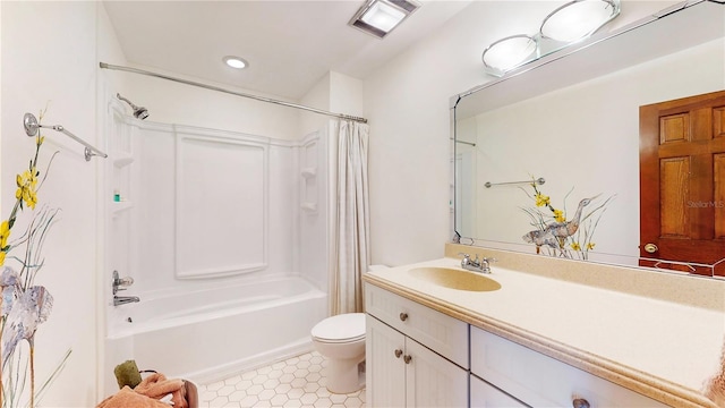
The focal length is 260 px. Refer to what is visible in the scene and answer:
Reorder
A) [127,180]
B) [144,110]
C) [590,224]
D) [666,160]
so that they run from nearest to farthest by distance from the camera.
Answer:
[666,160] < [590,224] < [144,110] < [127,180]

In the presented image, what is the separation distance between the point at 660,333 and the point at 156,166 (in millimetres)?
3100

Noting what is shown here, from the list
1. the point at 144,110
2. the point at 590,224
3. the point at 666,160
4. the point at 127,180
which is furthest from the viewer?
the point at 127,180

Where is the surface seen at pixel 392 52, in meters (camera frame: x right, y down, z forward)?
(0.23, -1.15, 2.00)

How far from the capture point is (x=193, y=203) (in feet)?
8.05

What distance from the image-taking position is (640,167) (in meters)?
0.93

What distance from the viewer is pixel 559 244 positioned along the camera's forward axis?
115cm

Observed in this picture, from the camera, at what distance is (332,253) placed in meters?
2.26

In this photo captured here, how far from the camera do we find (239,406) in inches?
62.9

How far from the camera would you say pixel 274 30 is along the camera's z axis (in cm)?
176

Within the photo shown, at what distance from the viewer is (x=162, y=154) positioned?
232cm

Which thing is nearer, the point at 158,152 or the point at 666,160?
the point at 666,160

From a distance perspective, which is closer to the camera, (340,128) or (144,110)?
(144,110)

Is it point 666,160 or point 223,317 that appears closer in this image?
point 666,160

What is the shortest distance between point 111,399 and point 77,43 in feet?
4.80

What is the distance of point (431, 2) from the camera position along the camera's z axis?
1.52m

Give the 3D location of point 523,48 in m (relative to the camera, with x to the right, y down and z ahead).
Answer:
(0.78, -0.75, 1.27)

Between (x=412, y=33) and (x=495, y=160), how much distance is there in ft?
3.50

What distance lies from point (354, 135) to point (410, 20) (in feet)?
2.97

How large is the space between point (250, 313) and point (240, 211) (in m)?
1.10

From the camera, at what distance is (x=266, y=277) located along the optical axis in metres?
2.79

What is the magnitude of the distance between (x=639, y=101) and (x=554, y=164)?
33 cm

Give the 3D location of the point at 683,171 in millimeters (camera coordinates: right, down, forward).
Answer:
(1040, -105, 850)
